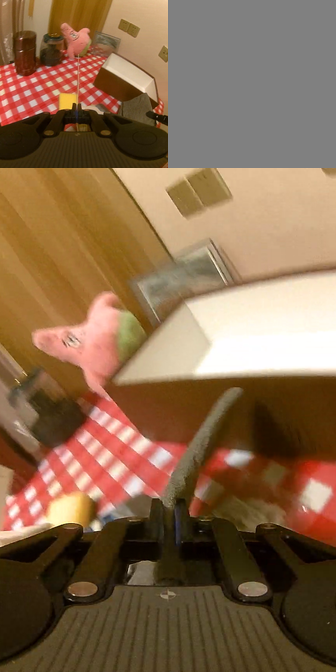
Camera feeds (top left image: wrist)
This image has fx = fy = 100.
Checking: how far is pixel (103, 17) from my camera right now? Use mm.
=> 650 mm
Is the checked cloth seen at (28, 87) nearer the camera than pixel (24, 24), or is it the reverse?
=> the checked cloth seen at (28, 87)
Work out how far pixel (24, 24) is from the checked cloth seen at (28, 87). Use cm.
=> 96.8 cm
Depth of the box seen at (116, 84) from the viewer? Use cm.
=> 40.6 cm
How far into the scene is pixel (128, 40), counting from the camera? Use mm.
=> 632 mm
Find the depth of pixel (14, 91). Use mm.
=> 319 mm
